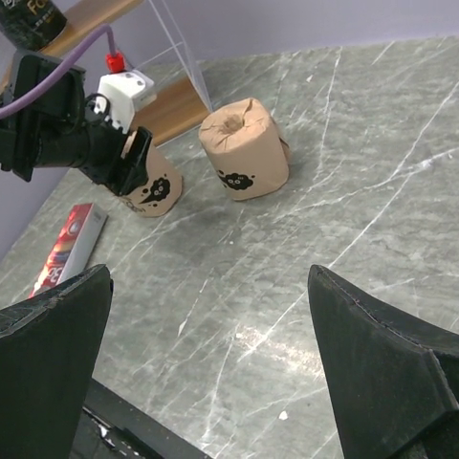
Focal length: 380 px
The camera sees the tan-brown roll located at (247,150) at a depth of 507 millimeters.
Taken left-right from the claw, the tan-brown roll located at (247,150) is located 37 millimeters right.
